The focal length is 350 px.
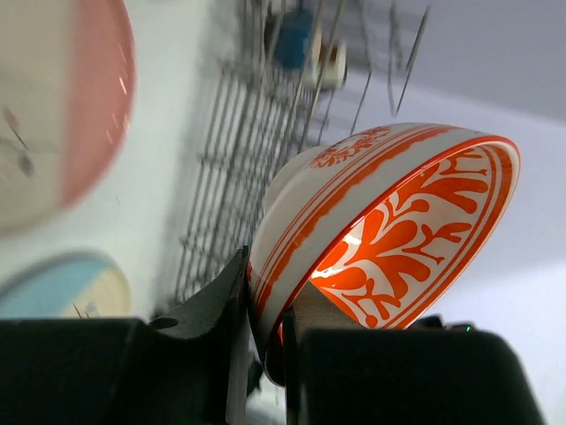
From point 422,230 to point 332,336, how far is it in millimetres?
144

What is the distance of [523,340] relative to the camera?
864 mm

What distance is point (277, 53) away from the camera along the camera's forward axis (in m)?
0.464

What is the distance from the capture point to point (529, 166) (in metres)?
0.844

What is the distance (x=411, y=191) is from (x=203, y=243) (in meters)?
0.485

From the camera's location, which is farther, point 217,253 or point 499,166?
point 217,253

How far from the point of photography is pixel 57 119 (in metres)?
0.250

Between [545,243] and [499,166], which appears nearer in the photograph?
[499,166]

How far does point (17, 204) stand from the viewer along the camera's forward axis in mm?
242

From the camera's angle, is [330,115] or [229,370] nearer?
[229,370]

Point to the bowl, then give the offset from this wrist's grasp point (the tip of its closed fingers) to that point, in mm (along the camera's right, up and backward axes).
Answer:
[389,221], offset (58, 14, -16)

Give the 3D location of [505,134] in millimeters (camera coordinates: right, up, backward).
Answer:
(557, 200, -853)

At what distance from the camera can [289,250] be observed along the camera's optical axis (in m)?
0.089

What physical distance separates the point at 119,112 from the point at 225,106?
0.224 m

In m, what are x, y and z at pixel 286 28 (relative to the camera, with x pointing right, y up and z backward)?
(0.007, 0.245, -0.453)

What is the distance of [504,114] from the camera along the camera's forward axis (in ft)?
2.763

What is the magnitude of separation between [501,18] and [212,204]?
542 mm

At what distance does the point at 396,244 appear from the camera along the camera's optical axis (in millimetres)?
168
